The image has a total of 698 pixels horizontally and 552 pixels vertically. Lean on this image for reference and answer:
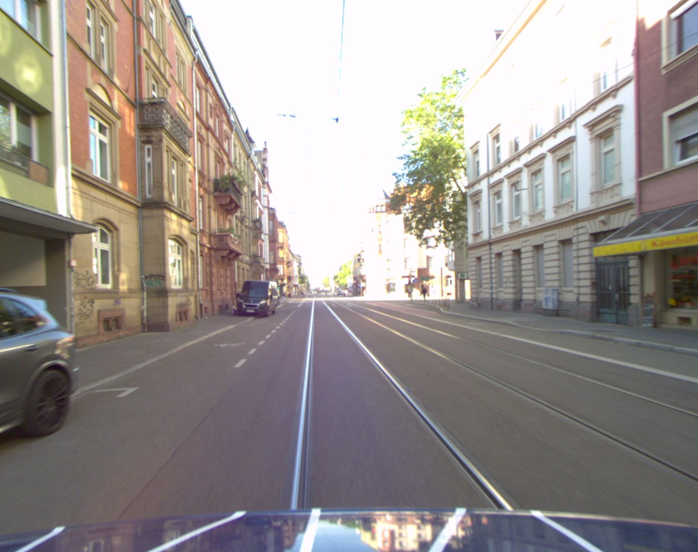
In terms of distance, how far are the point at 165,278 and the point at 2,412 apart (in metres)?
13.2

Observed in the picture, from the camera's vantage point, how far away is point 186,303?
18.6 m

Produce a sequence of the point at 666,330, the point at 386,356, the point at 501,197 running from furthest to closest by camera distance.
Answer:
the point at 501,197 → the point at 666,330 → the point at 386,356

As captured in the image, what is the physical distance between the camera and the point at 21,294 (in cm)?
1099

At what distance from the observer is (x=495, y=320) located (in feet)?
66.8

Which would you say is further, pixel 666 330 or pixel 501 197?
pixel 501 197

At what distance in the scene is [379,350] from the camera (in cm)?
1134

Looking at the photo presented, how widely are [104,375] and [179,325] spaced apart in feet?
29.6

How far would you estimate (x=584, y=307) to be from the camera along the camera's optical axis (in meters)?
18.3

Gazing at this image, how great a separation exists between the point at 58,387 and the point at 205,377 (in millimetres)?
3562

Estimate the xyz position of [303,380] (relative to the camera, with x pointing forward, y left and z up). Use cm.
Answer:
(797, 91, -198)

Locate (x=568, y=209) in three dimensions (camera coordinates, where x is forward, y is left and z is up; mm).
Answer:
(19636, -9390, 2812)

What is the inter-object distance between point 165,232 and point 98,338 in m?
5.41

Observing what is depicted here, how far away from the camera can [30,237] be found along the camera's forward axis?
981cm

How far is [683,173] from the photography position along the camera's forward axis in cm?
1371

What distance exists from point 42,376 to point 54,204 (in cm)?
816

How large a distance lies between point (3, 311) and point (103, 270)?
11.3 meters

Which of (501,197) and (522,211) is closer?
(522,211)

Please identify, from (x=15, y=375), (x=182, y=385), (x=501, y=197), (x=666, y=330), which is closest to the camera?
(x=15, y=375)

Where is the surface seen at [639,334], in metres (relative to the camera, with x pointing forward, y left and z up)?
(13.36, -8.50, -1.78)

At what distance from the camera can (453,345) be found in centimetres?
1231

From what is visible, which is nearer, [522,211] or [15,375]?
[15,375]

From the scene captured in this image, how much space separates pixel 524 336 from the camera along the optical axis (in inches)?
565
